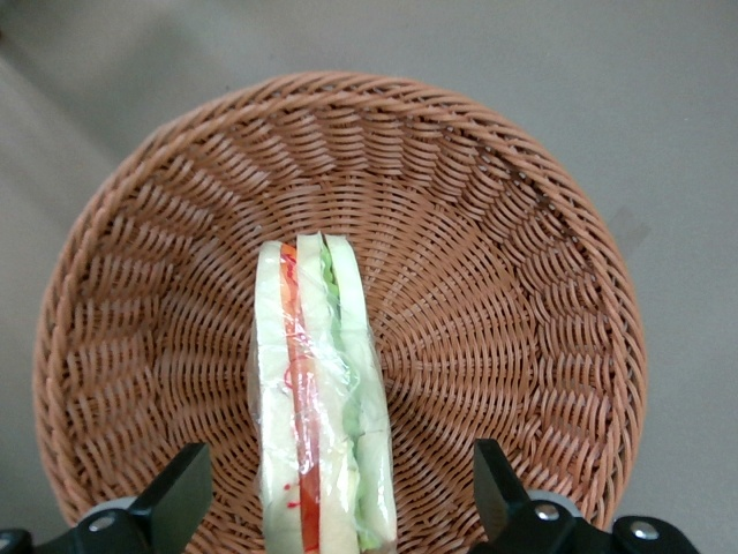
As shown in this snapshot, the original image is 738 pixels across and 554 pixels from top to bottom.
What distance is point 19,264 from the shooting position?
263 millimetres

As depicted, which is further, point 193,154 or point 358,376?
point 193,154

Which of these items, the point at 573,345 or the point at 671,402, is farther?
the point at 671,402

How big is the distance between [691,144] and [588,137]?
0.213 feet

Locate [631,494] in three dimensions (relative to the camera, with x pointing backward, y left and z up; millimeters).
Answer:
(-279, -163, -132)

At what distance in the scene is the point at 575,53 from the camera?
0.271 metres

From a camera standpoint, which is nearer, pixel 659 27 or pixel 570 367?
pixel 570 367

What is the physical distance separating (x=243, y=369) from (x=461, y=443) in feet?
0.437

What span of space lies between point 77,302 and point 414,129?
0.185m

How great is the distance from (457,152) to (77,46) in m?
0.230

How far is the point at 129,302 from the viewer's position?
0.784 ft

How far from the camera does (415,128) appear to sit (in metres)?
0.220

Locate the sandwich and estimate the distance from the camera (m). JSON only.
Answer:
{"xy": [317, 404], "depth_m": 0.172}

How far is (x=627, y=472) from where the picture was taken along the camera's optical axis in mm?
218

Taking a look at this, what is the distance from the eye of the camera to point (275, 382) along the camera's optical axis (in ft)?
0.585

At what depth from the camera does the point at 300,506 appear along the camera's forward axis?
152 mm

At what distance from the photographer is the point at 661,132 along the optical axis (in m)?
0.274

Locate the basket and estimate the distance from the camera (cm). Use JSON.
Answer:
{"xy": [507, 289], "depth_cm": 26.1}

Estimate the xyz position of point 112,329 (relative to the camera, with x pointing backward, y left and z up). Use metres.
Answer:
(-0.233, 0.136, -0.024)
